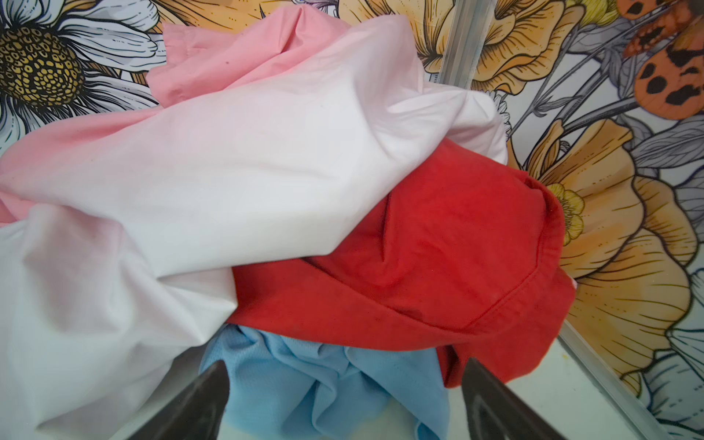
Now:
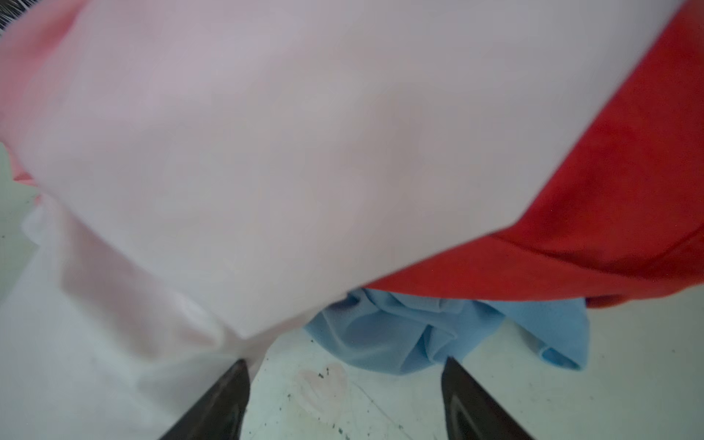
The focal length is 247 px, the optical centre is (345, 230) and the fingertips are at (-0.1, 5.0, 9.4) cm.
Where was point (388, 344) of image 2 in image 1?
[275, 396]
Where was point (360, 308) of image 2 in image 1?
[257, 353]
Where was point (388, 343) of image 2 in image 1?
[276, 395]
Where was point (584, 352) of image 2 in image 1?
[443, 424]
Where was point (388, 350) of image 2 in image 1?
[274, 404]
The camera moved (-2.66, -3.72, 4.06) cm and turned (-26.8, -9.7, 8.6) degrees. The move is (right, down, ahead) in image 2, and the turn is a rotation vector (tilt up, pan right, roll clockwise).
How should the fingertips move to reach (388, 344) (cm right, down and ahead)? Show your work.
Same point in image 1: (275, 396)
Lens distortion: small
Corrected for the turn = (275, 396) rotated by (26.8, 9.7, -8.6) degrees = (340, 263)
Shift in y = 263 - 344 = -81 px
Pixels from centre = 263 - 230 = 33 px
Depth = (focal length × move down - pixels from centre × move ahead) / shift = (247 × (-3.72) - 33 × 4.06) / (-81) = (-918.84 - 133.98) / (-81) = -1052.82 / (-81) = 13.0 cm
Right of the camera ≈ 2.2 cm
Down from the camera ≈ 5.6 cm
From the fingertips = (right, down, depth) - fingertips = (2.2, 5.6, 13.0) - (-0.1, 5.0, 9.4) = (2.3, 0.6, 3.6) cm
Would closing now pinch that exact spot? no
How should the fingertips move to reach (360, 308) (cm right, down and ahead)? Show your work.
Same point in image 1: (257, 353)
Lens distortion: small
Corrected for the turn = (257, 353) rotated by (26.8, 9.7, -8.6) degrees = (318, 234)
Shift in y = 234 - 308 = -74 px
Pixels from centre = 234 - 230 = 4 px
Depth = (focal length × move down - pixels from centre × move ahead) / shift = (247 × (-3.72) - 4 × 4.06) / (-74) = (-918.84 - 16.24) / (-74) = -935.08 / (-74) = 12.6 cm
Right of the camera ≈ 0.8 cm
Down from the camera ≈ 3.7 cm
From the fingertips = (right, down, depth) - fingertips = (0.8, 3.7, 12.6) - (-0.1, 5.0, 9.4) = (0.9, -1.3, 3.2) cm
Would closing now pinch that exact spot? no
